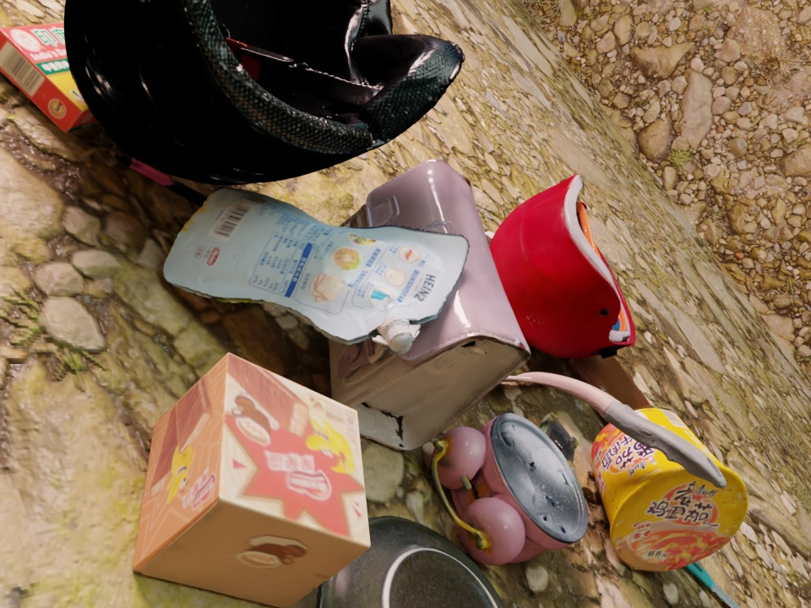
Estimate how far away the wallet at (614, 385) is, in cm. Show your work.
Edges: (567, 361), (650, 406)
Physical size ≈ 12.2 cm
Apparent size = √((650 - 567)² + (406 - 361)²) = 94 px
Focal length ≈ 780 px
Depth = focal length × physical size / apparent size = 780 × 12.2 / 94 = 101.2 cm
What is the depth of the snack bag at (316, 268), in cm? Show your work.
Edges: (173, 243), (446, 299)
Physical size ≈ 19.3 cm
Apparent size = √((446 - 173)² + (299 - 243)²) = 279 px
Depth = focal length × physical size / apparent size = 780 × 19.3 / 279 = 54.0 cm
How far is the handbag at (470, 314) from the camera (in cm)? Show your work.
Edges: (428, 160), (428, 442)
Physical size ≈ 22.3 cm
Apparent size = 442 - 160 = 282 px
Depth = focal length × physical size / apparent size = 780 × 22.3 / 282 = 61.7 cm
